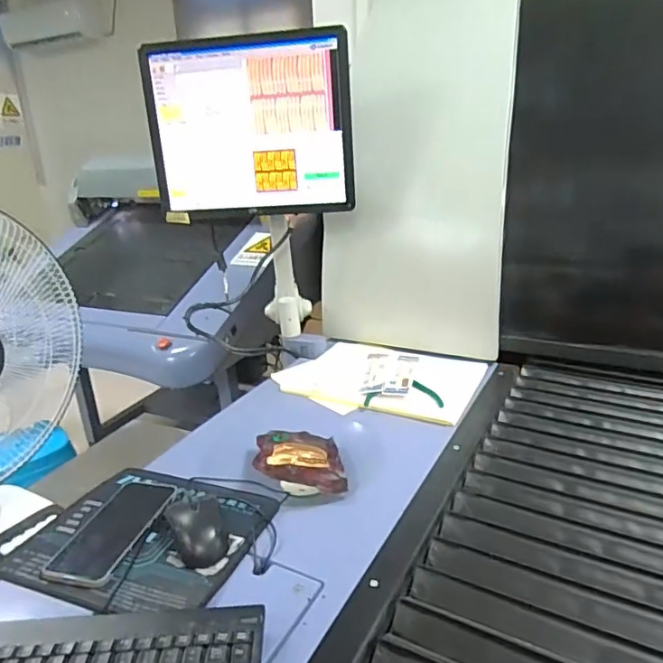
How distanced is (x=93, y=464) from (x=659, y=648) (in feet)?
4.308

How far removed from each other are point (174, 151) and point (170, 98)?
0.089 meters

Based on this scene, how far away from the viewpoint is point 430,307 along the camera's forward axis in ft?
3.453

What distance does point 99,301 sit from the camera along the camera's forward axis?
185.2cm

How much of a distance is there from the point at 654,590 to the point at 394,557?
0.835 ft

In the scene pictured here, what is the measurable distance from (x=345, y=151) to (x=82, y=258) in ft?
5.148

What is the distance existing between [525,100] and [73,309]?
103.3 centimetres

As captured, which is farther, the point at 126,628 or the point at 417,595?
the point at 417,595

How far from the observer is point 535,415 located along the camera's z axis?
2.800 feet

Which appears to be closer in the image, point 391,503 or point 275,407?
point 391,503

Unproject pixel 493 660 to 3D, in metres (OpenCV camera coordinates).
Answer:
(0.143, 0.291, 0.481)

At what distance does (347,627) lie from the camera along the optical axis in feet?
1.639

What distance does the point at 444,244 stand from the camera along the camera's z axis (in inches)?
39.89

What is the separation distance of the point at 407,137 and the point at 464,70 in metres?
0.156

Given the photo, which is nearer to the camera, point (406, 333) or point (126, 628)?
point (126, 628)

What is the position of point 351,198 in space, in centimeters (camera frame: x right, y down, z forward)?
(3.7, -24.0, 98.1)

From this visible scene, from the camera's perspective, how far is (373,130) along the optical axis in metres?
1.067

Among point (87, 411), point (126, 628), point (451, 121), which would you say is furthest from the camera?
point (87, 411)

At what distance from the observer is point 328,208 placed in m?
1.003

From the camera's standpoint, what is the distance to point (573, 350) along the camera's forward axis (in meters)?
1.006

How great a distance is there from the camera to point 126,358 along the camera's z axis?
5.248 feet

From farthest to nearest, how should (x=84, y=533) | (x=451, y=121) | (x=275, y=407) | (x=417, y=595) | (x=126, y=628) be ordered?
1. (x=451, y=121)
2. (x=275, y=407)
3. (x=84, y=533)
4. (x=417, y=595)
5. (x=126, y=628)

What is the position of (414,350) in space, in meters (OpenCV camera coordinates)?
(0.164, 0.037, 1.079)
